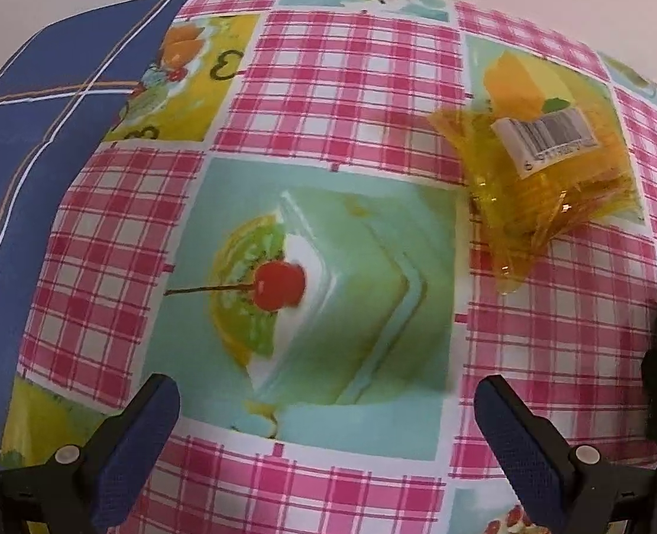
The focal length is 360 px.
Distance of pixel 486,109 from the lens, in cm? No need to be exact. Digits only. 17
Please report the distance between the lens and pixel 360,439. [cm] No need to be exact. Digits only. 12
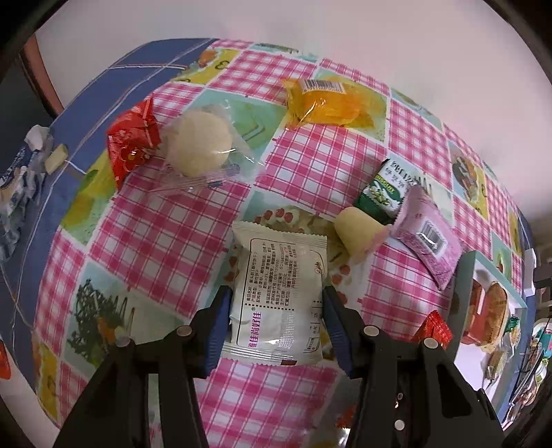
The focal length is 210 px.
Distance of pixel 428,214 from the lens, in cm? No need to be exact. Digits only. 15
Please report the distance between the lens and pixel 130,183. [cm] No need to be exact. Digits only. 17
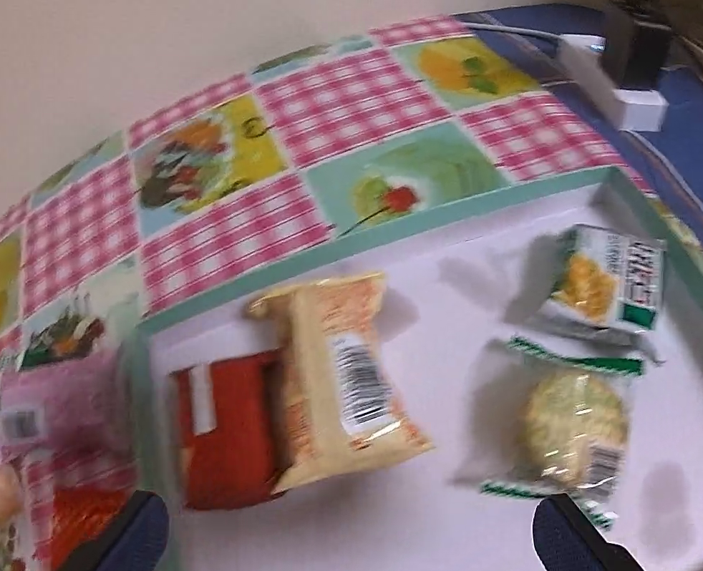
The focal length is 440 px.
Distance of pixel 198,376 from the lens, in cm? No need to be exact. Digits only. 20
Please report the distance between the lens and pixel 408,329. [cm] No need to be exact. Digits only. 22
